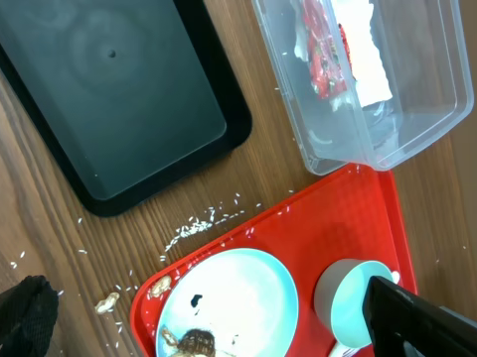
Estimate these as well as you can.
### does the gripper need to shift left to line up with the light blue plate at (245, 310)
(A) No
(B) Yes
(A)

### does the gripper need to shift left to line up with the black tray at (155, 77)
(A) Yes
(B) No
(A)

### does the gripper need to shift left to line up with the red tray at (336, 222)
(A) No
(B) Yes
(A)

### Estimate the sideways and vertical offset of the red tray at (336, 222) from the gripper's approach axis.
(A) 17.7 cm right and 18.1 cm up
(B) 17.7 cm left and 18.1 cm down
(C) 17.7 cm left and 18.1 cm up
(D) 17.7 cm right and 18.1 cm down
(D)

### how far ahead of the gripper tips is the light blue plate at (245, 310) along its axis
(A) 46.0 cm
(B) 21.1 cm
(B)

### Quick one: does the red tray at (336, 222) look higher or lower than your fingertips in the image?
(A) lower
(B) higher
(B)

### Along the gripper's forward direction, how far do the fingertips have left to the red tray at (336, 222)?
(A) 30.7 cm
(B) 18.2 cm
(A)

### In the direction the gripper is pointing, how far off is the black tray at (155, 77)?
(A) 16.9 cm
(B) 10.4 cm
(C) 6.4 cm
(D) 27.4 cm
(D)

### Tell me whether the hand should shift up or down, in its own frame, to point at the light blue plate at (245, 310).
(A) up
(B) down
(B)

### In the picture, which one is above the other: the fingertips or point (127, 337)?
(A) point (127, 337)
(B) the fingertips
(B)

